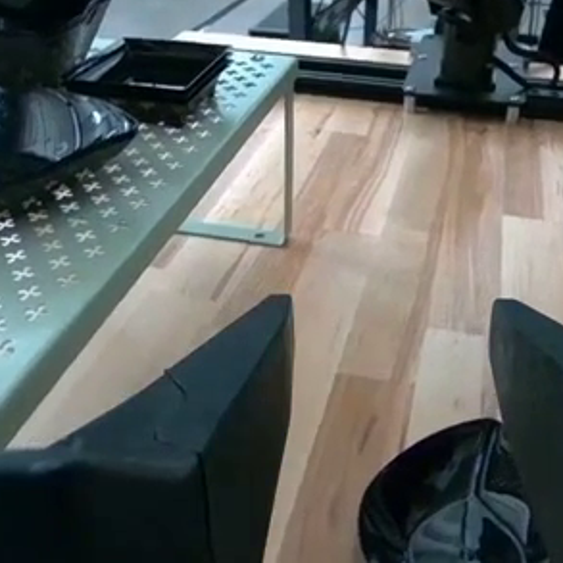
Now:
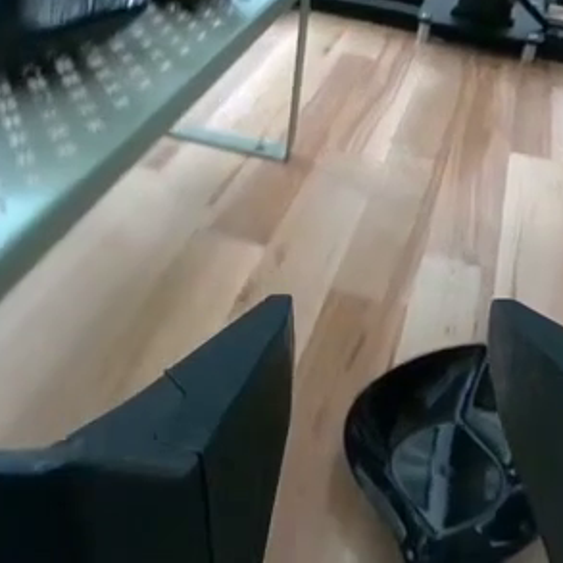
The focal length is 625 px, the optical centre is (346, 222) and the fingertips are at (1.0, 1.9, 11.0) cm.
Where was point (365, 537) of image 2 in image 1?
out of view
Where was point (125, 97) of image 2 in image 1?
[121, 219]
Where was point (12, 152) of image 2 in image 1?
[17, 288]
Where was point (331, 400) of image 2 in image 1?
[345, 486]
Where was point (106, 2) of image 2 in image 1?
[95, 135]
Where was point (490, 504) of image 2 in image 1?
out of view
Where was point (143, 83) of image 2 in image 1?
[137, 204]
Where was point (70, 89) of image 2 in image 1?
[69, 216]
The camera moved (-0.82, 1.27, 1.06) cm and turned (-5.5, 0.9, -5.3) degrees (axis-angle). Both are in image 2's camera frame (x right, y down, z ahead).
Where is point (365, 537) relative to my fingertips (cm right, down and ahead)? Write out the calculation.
Same point in image 1: out of view, so can't triangulate
Depth ≈ 23.8 cm
Right of the camera = (x - centre x) × depth / focal length = (365 - 346) × 23.8 / 625 = 0.7 cm
Down from the camera = (y - centre y) × depth / focal length = (537 - 222) × 23.8 / 625 = 12.0 cm
From the fingertips = (right, down, depth) - fingertips = (0.7, 12.0, 23.8) - (1.0, 1.9, 11.0) = (-0.3, 10.1, 12.8) cm
Between the fingers? no
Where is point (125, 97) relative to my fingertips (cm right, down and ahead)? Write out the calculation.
Same point in image 1: (121, 219)
Lens distortion: small
Corrected for the turn = (121, 219) rotated by (5.5, -0.9, 5.3) degrees = (112, 137)
Disparity in y = 137 - 97 = 40 px
Pixels from centre = 137 - 222 = -85 px
Depth = (focal length × move down - pixels from centre × move ahead) / disparity = (625 × 1.27 - (-85) × 1.06) / 40 = (793.75 - (-90.1)) / 40 = 883.85 / 40 = 22.1 cm
Right of the camera = (x - centre x) × depth / focal length = (125 - 346) × 22.1 / 625 = -7.8 cm
Down from the camera = (y - centre y) × depth / focal length = (97 - 222) × 22.1 / 625 = -4.4 cm
From the fingertips = (right, down, depth) - fingertips = (-7.8, -4.4, 22.1) - (1.0, 1.9, 11.0) = (-8.8, -6.3, 11.1) cm
Between the fingers? no
